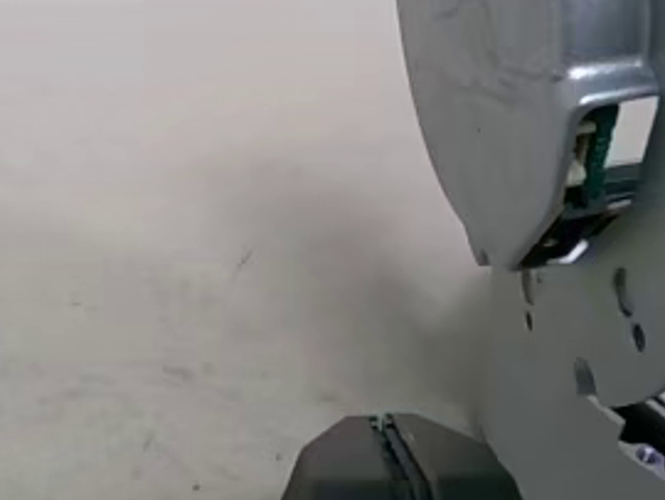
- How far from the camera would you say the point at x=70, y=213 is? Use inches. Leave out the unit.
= 7.3
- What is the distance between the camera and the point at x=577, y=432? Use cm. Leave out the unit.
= 12.2
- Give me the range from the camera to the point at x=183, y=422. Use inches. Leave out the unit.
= 5.7
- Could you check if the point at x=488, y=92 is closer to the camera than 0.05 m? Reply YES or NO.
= NO.
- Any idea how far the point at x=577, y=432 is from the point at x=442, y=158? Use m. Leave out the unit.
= 0.039
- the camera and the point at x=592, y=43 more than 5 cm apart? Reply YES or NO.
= YES.
